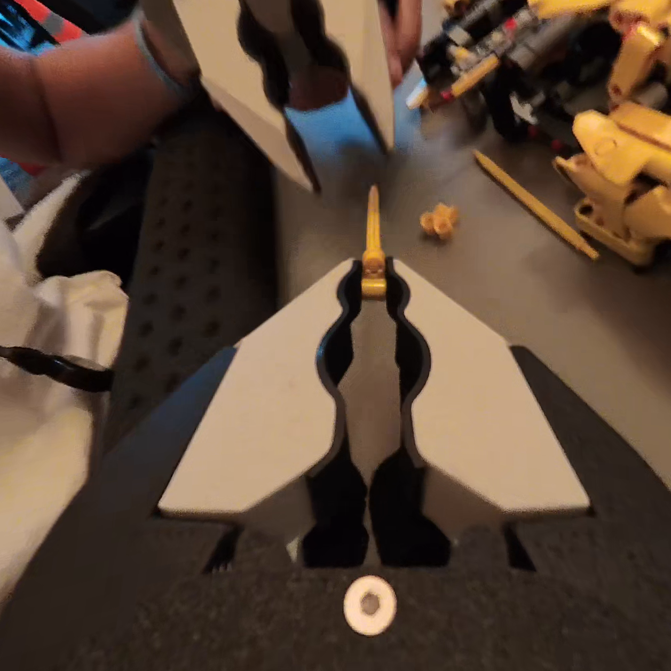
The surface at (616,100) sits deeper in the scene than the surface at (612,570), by 7.2 cm.
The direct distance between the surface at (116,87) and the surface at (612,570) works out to 41.0 cm.
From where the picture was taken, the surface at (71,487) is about 22.9 cm away.
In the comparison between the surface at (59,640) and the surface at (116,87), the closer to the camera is the surface at (59,640).
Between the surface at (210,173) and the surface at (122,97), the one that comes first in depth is the surface at (210,173).
